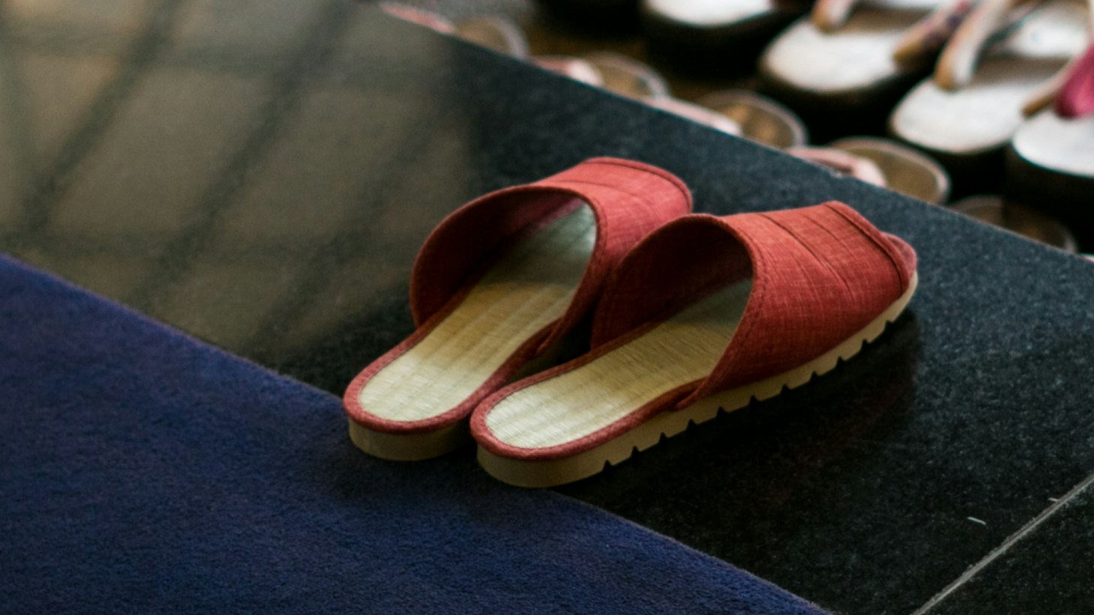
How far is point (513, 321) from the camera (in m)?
1.618
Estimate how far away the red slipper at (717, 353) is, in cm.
155.0
